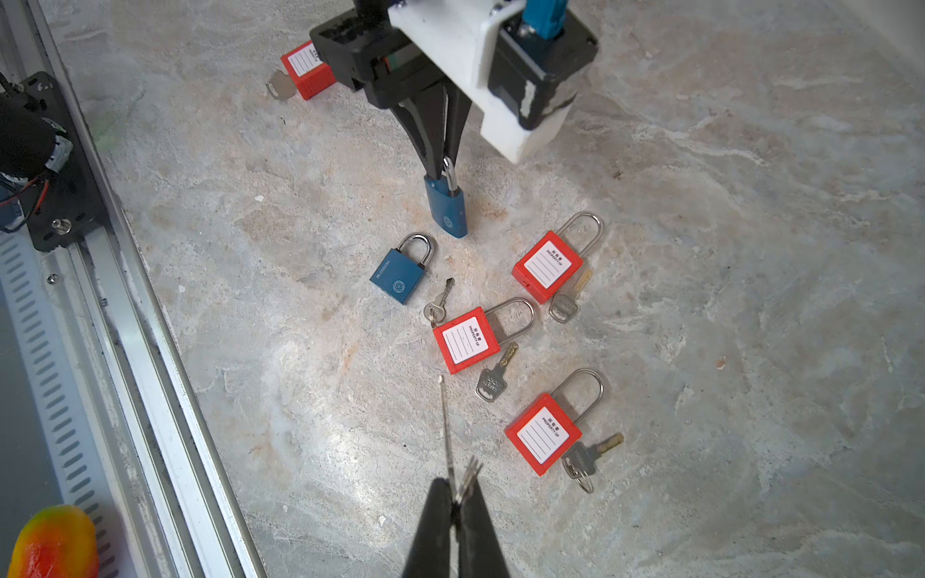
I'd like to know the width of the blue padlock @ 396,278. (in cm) 4 centimeters
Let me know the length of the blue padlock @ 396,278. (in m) 0.07 meters
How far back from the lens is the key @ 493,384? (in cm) 28 centimeters
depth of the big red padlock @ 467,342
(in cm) 27 centimeters
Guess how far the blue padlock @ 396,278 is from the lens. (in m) 0.29 meters
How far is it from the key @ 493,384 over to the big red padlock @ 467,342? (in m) 0.04 meters
